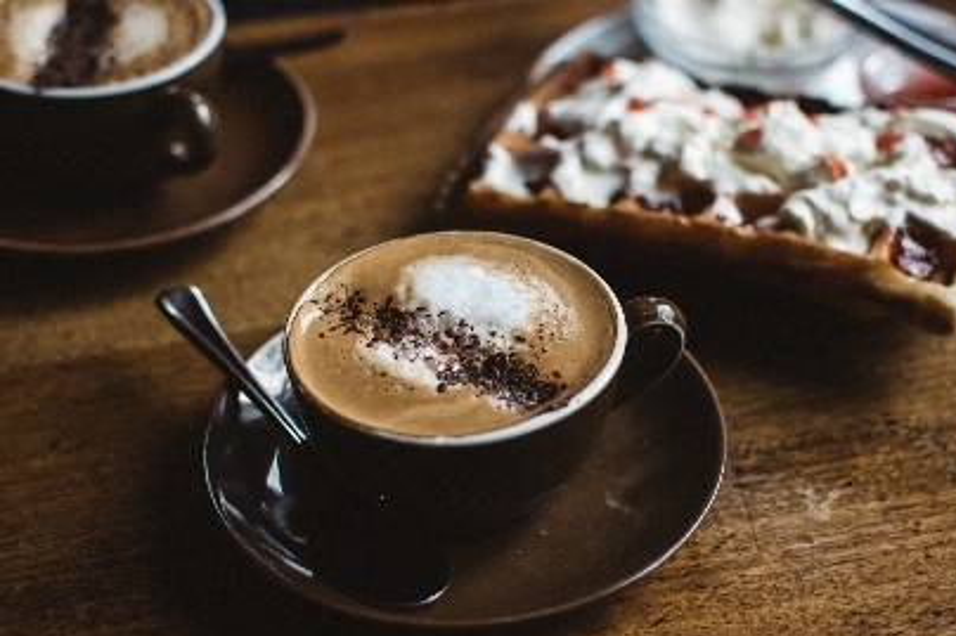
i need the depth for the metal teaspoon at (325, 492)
0.445 meters
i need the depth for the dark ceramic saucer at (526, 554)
0.434 meters
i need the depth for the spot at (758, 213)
0.539 meters
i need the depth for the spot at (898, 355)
0.525 meters
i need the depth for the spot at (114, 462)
0.483 meters
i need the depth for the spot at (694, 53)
0.658 meters
